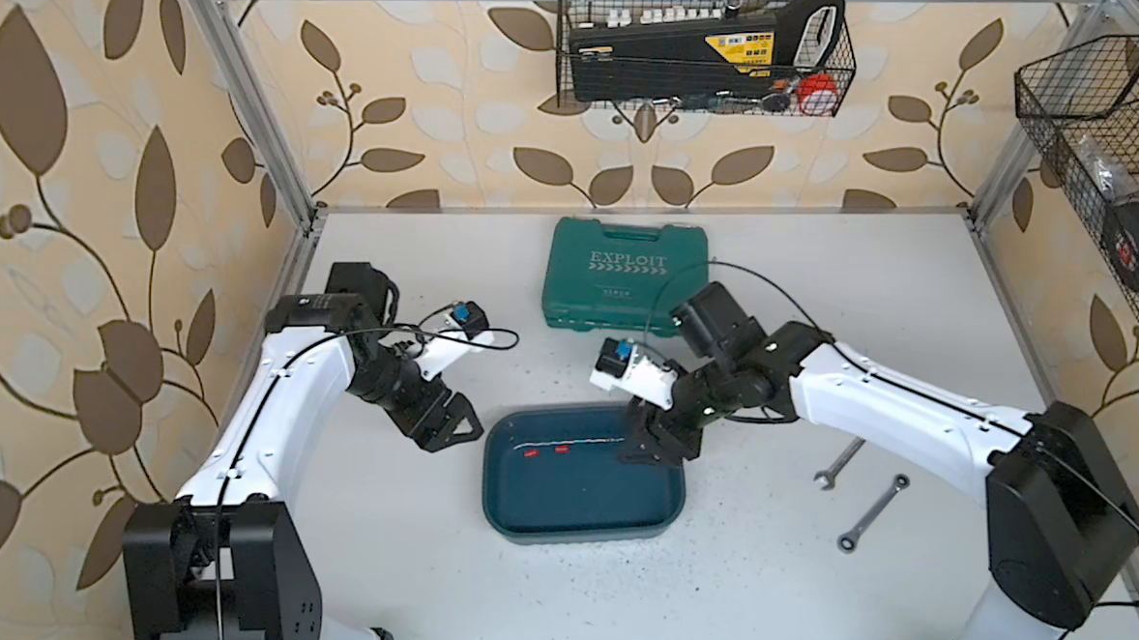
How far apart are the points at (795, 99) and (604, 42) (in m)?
0.254
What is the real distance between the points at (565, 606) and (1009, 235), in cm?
94.0
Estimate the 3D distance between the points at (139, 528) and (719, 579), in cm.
63.0
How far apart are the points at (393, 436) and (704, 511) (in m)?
0.404
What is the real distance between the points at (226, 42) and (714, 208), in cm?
79.4
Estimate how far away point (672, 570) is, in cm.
85.7
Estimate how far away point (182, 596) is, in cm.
46.3
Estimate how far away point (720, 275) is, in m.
1.149
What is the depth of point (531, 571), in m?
0.857
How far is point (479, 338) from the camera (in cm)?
77.5
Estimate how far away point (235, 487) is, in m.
0.456
